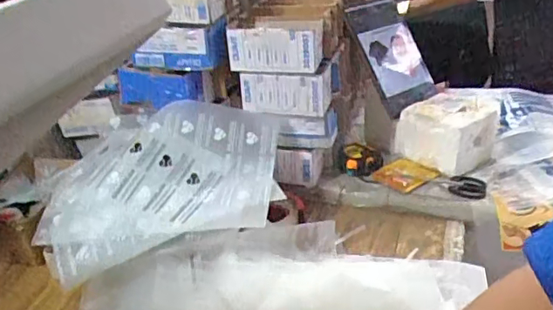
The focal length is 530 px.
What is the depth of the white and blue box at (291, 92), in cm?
96.8
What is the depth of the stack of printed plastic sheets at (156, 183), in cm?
87.0
